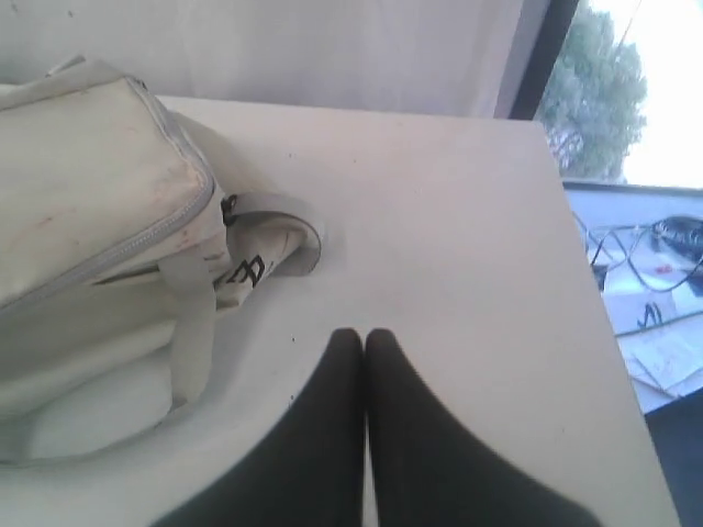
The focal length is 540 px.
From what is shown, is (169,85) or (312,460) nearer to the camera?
(312,460)

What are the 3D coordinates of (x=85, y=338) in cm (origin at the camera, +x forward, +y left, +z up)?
(49.5, 24.1, -9.0)

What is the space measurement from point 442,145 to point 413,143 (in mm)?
40

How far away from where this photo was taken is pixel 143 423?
1.525 feet

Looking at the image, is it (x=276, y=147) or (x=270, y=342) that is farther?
(x=276, y=147)

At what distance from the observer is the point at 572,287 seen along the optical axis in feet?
1.964

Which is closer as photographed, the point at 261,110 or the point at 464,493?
the point at 464,493

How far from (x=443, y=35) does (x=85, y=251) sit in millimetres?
551

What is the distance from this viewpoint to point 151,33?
74.9cm

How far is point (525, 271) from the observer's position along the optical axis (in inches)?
24.01

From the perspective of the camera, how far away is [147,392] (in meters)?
0.484

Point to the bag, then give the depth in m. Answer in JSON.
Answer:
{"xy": [88, 187], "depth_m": 0.463}

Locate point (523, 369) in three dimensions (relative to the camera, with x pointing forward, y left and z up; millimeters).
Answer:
(524, -167, -125)

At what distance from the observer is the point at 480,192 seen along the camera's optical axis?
2.289 feet

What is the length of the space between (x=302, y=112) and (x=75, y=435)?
50.9 centimetres

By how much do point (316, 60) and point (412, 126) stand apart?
167 millimetres

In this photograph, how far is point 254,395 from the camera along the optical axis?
48.8cm

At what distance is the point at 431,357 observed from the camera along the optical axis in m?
0.527
